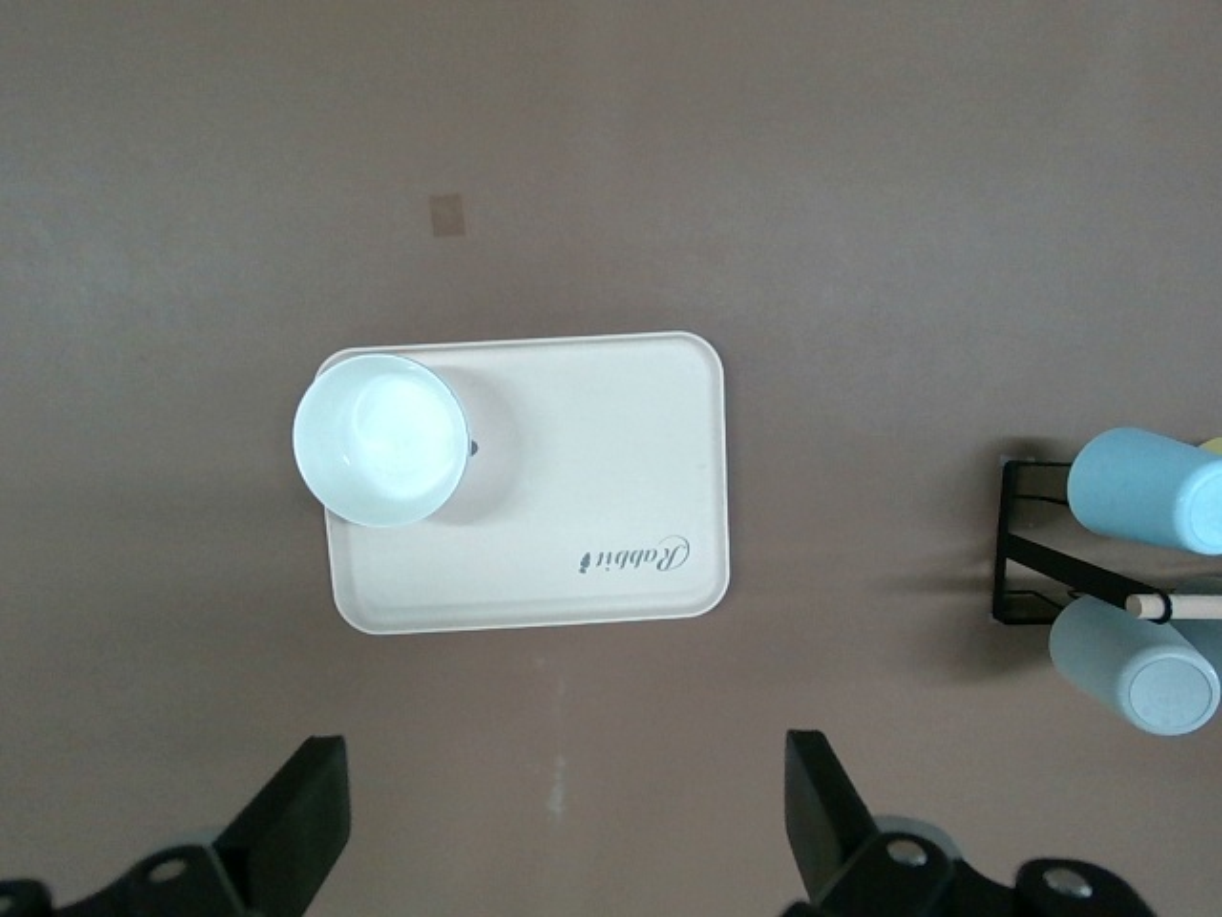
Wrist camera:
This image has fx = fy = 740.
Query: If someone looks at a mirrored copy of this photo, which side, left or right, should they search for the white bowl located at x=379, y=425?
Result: Right
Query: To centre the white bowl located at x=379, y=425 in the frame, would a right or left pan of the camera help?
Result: Left
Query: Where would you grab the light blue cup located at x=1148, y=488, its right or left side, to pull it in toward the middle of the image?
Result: Left
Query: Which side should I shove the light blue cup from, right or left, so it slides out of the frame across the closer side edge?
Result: Left
